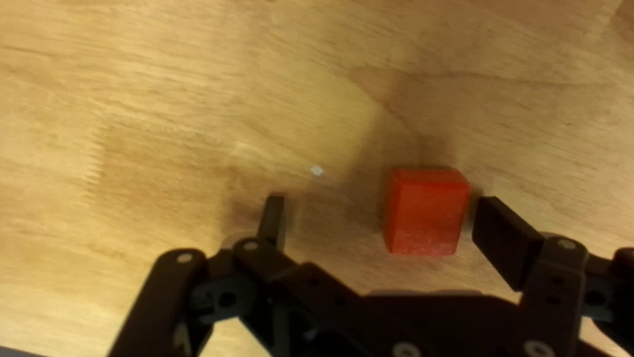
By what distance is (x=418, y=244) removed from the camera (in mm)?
147

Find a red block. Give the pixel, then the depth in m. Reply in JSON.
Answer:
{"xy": [427, 215], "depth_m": 0.142}

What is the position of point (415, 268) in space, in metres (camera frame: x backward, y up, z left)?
(-0.172, -0.042, -0.046)

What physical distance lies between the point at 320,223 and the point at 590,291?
0.323 ft

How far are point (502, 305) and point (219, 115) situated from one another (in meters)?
0.12

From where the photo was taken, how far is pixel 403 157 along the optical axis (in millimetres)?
151

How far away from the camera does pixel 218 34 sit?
0.439ft

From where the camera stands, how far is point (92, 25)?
0.13 meters

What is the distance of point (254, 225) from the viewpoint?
0.537 feet

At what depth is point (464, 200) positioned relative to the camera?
0.14m

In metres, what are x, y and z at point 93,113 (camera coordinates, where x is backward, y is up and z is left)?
(-0.145, 0.026, 0.088)

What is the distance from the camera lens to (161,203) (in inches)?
6.27

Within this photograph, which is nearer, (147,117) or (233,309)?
(233,309)

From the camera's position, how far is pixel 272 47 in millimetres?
136

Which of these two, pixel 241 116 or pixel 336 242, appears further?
pixel 336 242

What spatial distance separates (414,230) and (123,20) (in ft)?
0.44

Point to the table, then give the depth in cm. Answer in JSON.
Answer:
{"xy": [162, 74], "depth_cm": 13.9}

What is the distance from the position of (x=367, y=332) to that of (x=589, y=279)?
0.08 metres
